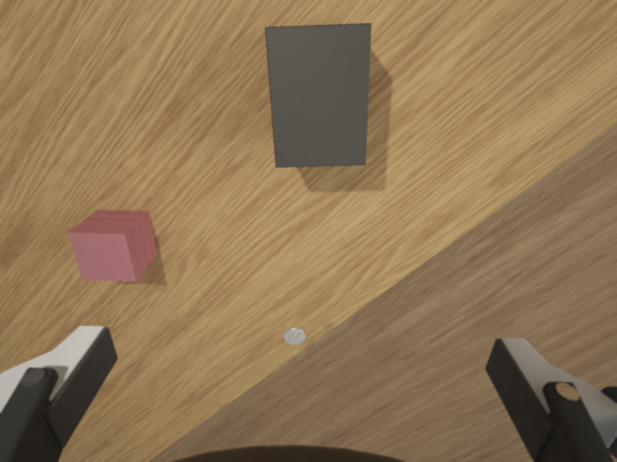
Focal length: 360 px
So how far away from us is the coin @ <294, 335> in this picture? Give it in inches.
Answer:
Roughly 16.0 in from the viewpoint.
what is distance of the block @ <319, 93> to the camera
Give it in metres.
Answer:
The block @ <319, 93> sits about 0.222 m away.
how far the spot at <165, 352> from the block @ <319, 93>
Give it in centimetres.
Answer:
Approximately 35.1 cm.
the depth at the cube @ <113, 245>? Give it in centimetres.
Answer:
Roughly 30.4 cm from the viewpoint.
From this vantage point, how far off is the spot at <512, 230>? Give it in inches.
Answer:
Close to 46.8 in.
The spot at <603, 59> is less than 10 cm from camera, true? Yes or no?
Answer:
No.
